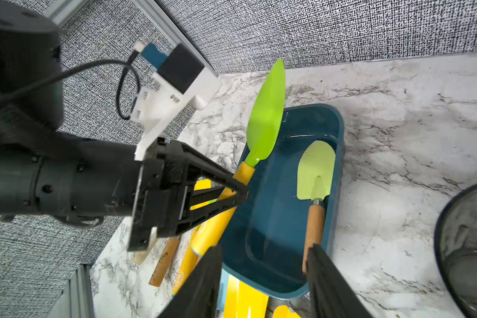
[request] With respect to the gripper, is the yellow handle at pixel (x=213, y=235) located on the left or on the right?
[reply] left
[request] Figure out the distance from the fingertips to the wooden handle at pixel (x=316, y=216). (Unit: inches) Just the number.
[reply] 7.4
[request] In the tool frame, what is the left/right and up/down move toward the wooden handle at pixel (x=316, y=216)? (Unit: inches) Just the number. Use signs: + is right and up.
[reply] 2.8, -4.3
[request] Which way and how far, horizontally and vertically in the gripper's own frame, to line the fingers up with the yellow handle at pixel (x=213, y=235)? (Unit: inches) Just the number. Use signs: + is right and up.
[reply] -2.1, -3.1
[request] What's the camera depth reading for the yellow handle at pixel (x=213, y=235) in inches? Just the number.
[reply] 8.0
